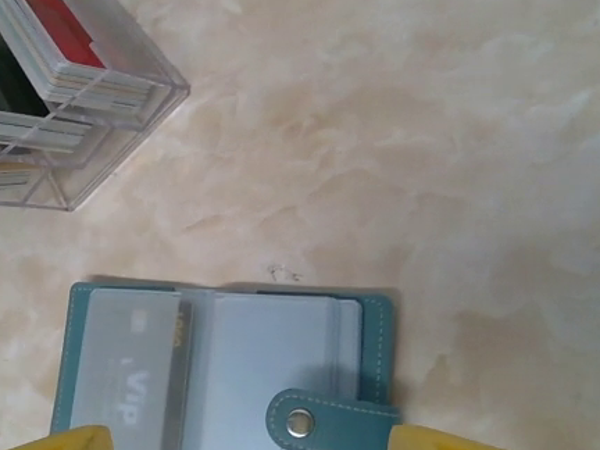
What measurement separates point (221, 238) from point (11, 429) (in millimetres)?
152

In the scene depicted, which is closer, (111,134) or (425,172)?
(425,172)

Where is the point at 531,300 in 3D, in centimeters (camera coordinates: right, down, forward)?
(8.2, 2.7, 20.3)

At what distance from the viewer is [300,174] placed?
0.816ft

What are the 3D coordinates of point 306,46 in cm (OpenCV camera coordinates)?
(0.3, -8.5, 26.6)

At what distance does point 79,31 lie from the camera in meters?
0.263

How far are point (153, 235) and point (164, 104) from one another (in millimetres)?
71

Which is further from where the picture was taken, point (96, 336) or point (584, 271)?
point (96, 336)

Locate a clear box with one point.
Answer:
(102, 136)

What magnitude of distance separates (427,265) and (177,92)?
0.156 m

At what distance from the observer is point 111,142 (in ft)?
0.966

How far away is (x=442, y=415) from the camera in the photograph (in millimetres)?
202

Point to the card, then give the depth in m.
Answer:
(136, 399), 0.236 m

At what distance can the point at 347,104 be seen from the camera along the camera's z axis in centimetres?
25.0

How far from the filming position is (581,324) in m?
0.196

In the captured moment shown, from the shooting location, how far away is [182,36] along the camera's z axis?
0.296 m

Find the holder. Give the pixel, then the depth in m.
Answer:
(220, 407), 0.221 m

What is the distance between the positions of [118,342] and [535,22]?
22.5 cm

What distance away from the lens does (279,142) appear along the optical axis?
0.257 meters

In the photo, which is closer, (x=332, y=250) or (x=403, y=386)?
(x=403, y=386)
